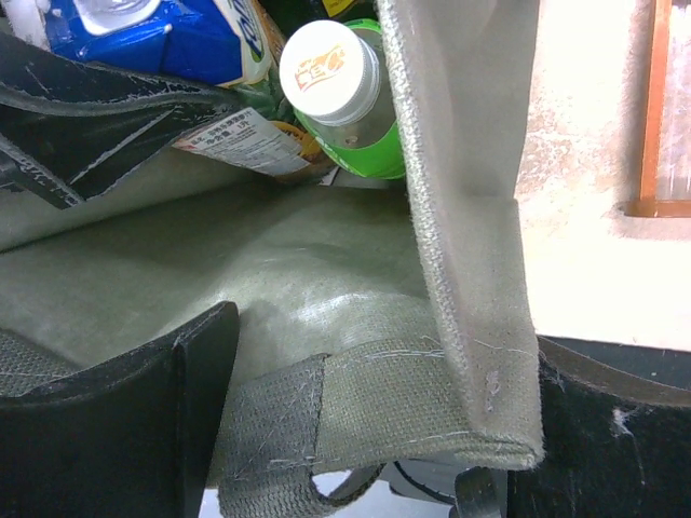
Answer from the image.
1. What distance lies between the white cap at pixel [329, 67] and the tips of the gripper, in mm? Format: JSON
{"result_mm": 80}
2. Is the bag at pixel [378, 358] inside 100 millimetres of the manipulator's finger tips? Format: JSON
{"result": true}
